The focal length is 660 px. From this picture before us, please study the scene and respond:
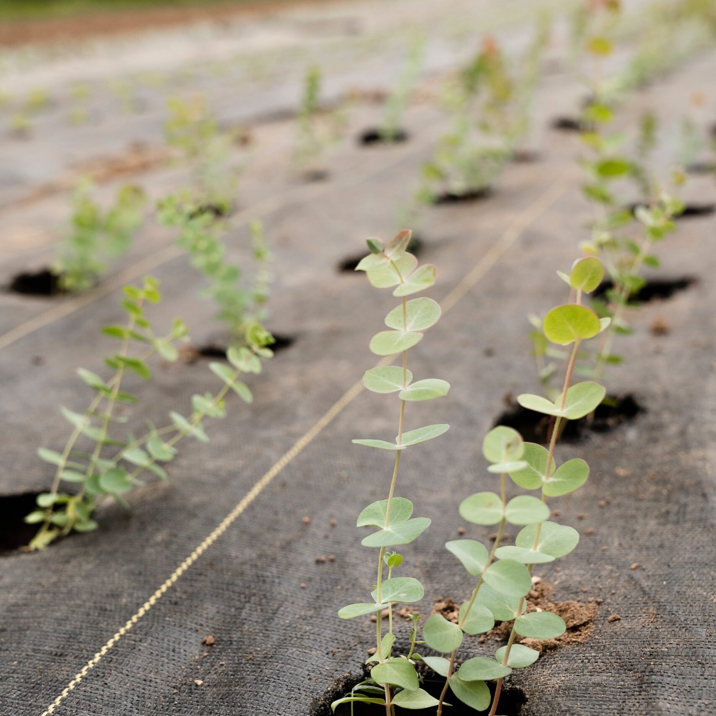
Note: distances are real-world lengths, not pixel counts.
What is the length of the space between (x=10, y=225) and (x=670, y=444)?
480 cm

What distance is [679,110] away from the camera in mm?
7262

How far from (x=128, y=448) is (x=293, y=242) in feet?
8.24

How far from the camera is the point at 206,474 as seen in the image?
2441mm

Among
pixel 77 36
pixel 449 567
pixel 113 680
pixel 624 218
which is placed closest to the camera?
pixel 113 680

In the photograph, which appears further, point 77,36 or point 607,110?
point 77,36

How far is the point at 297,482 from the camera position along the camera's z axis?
2.38 metres

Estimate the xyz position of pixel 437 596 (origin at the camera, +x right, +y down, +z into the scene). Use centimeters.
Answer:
(22, 67, 186)

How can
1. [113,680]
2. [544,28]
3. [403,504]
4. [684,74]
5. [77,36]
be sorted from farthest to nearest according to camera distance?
[77,36] → [684,74] → [544,28] → [113,680] → [403,504]

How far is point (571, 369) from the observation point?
3.87 feet

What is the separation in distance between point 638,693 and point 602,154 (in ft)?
10.3

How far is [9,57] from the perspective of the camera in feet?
39.9

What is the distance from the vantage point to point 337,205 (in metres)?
5.12

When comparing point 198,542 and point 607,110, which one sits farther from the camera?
point 607,110

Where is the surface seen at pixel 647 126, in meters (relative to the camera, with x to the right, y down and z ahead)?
(1.90, -1.53, 4.35)

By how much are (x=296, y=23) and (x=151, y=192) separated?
49.2 ft

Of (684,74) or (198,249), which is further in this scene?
(684,74)

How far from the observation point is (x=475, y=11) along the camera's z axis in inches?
801

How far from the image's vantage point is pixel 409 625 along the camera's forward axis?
176 centimetres

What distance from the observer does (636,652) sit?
152 cm

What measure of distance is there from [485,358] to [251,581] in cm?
162

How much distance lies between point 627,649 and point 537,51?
6358mm

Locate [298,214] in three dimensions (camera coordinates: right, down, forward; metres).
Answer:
(-0.44, -1.08, 4.97)
